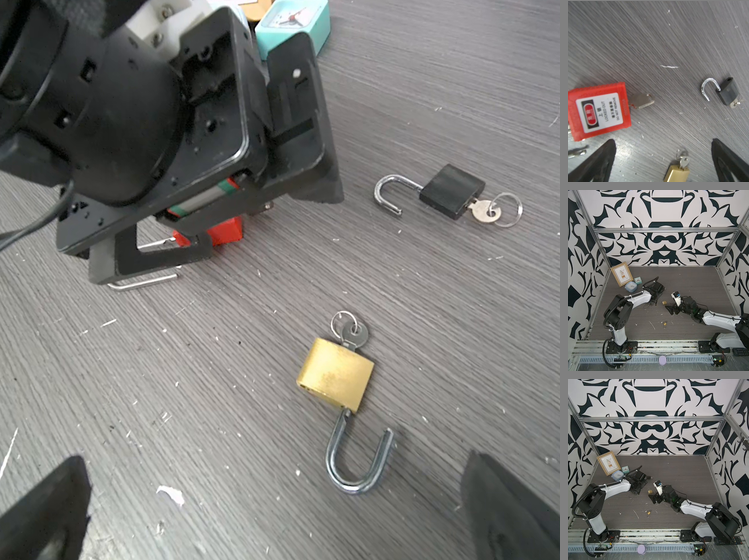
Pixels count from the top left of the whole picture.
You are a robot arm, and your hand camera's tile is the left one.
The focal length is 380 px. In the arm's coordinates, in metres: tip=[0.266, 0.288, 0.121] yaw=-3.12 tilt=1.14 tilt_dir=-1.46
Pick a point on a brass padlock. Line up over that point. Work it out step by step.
Brass padlock: at (336, 374)
Where the gripper would land: (322, 521)
Error right in the image ≈ 0.013 m
Error up in the image ≈ 0.060 m
Image right, in the arm's axes = (cos(yaw), sin(yaw)) = (cos(-3.12), sin(-3.12)) = (-1.000, -0.022)
Image up, in the arm's axes = (-sin(yaw), cos(yaw)) = (0.022, -1.000)
Move = error right · image right + error up · image up = 0.013 · (-1.000, -0.022) + 0.060 · (0.022, -1.000) = (-0.012, -0.060) m
Goal = tip + move = (0.266, 0.288) + (-0.012, -0.060) = (0.254, 0.228) m
Length of the move = √((-0.012)² + (-0.060)²) = 0.061 m
Lined up before moving (within 0.02 m)? 0.061 ≥ 0.02, so no
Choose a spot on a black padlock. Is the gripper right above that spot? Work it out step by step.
Black padlock: at (452, 191)
Where the gripper would land: (322, 521)
Error right in the image ≈ 0.102 m
Error up in the image ≈ 0.169 m
Image right, in the arm's axes = (cos(yaw), sin(yaw)) = (cos(-3.12), sin(-3.12)) = (-1.000, -0.022)
Image up, in the arm's axes = (-sin(yaw), cos(yaw)) = (0.022, -1.000)
Move = error right · image right + error up · image up = 0.102 · (-1.000, -0.022) + 0.169 · (0.022, -1.000) = (-0.098, -0.171) m
Goal = tip + move = (0.266, 0.288) + (-0.098, -0.171) = (0.168, 0.117) m
Length of the move = √((-0.098)² + (-0.171)²) = 0.197 m
Lined up (within 0.02 m)? 0.197 ≥ 0.02, so no
